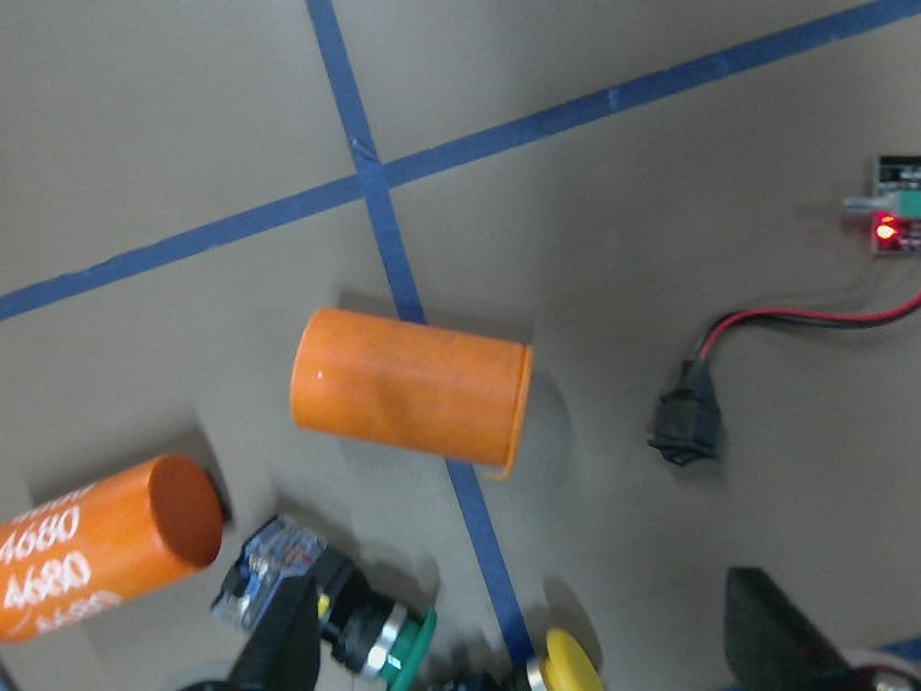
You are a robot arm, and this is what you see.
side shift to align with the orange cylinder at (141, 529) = Left by 13 centimetres.
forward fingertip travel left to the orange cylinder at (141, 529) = 7 centimetres.
